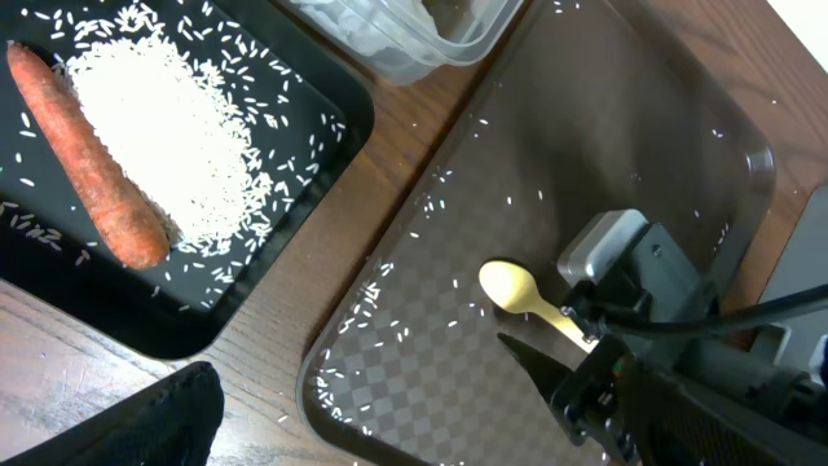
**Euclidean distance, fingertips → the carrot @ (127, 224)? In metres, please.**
0.200 m.

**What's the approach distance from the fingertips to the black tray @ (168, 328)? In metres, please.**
0.126 m.

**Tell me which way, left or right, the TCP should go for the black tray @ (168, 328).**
Left.

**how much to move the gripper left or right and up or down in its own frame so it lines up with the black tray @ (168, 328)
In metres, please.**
Left 0.146 m and down 0.086 m.

